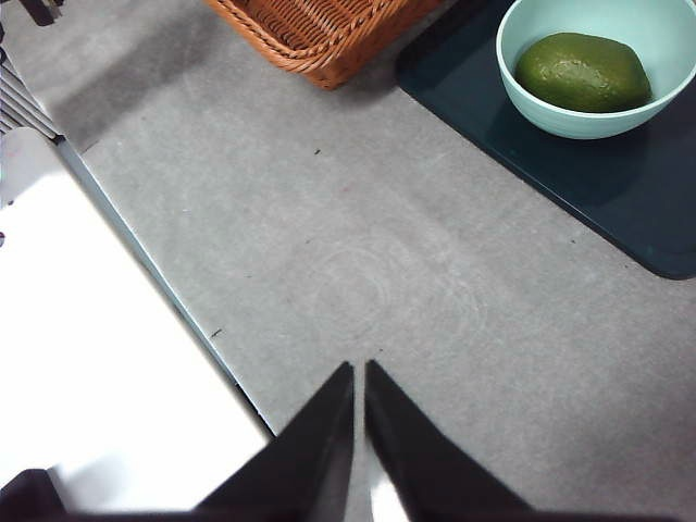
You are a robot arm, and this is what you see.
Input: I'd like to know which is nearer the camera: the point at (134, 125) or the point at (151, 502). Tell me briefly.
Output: Going with the point at (151, 502).
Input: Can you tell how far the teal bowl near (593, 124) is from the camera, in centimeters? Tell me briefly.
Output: Estimated at 29.2 cm.
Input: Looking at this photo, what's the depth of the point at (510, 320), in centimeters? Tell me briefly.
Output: It's roughly 31.0 cm from the lens.
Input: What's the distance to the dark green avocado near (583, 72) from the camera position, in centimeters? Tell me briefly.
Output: That's 30.6 cm.
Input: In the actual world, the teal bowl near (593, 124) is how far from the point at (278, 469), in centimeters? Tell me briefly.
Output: I get 28.7 cm.
